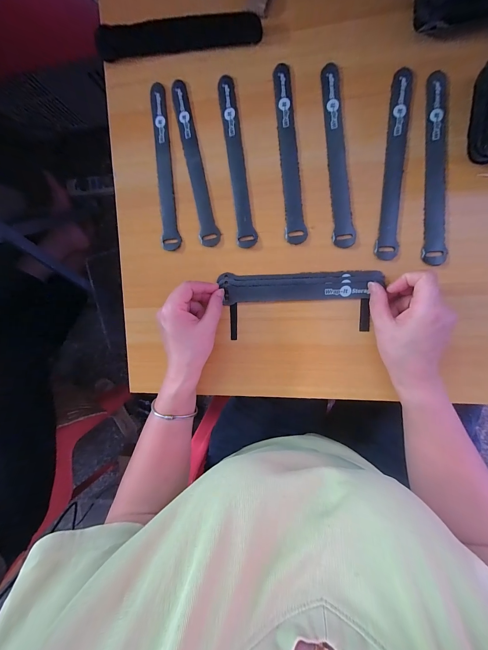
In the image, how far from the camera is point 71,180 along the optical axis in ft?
2.979

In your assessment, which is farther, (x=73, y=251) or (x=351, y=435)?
(x=73, y=251)

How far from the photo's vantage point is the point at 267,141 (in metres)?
0.308

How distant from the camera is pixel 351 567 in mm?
177

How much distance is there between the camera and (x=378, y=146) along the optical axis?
29.2cm

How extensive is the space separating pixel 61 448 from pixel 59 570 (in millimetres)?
576

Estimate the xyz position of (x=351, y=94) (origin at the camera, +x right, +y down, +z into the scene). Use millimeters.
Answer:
(124, -268, 292)

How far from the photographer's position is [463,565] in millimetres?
175

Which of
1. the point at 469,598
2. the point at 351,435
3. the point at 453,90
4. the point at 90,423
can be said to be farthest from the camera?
the point at 90,423

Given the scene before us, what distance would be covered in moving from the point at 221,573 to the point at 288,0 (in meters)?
0.570

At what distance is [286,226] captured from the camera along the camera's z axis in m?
0.311

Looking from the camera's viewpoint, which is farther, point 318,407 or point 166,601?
point 318,407

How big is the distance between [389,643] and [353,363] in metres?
0.223

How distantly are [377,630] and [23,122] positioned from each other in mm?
1249

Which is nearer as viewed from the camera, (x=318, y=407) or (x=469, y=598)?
(x=469, y=598)

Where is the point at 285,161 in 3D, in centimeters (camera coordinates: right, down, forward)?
(5.1, -19.9, 30.6)

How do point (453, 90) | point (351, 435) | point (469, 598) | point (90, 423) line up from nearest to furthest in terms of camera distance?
point (469, 598), point (453, 90), point (351, 435), point (90, 423)

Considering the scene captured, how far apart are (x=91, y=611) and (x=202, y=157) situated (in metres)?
0.431

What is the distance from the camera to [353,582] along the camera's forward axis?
17.1 cm

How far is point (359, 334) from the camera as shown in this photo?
0.310m

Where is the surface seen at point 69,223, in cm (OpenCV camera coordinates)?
(-53.7, -31.3, 77.5)

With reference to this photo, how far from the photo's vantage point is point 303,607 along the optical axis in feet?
0.541

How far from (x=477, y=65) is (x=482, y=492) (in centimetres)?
45.5
